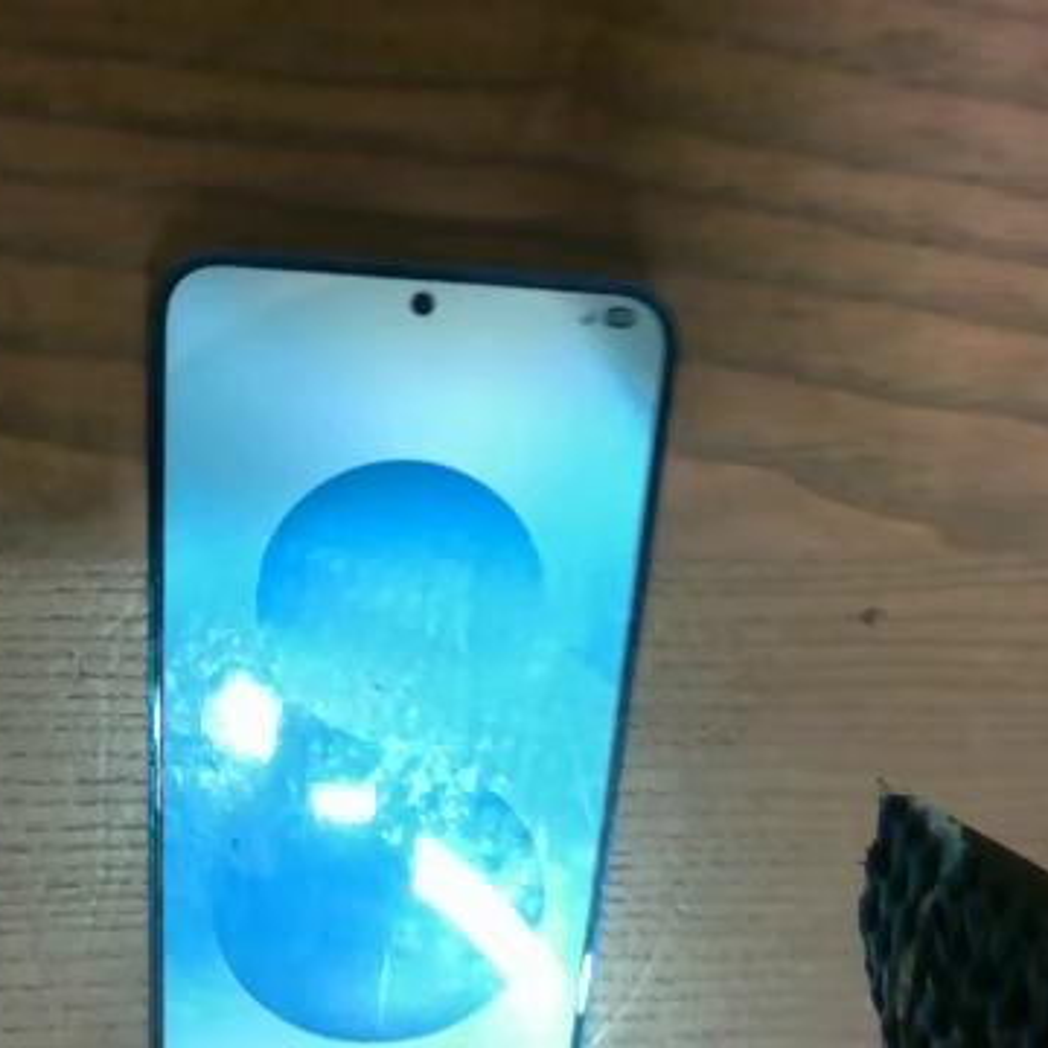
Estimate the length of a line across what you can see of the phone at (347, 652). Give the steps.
Real size ≈ 7.5 cm
Endpoints: (152, 652), (633, 652)
Size in the image = 633 - 152 = 481 px
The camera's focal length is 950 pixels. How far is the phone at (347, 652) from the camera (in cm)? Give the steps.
Depth = focal length * real size / size in the image = 950 * 7.5 / 481 = 14.8 cm
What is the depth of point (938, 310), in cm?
15.0
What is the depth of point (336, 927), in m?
0.158
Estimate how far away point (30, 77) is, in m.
0.130
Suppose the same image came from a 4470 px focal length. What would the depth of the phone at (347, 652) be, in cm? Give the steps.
Depth = focal length * real size / size in the image = 4470 * 7.5 / 481 = 69.7 cm
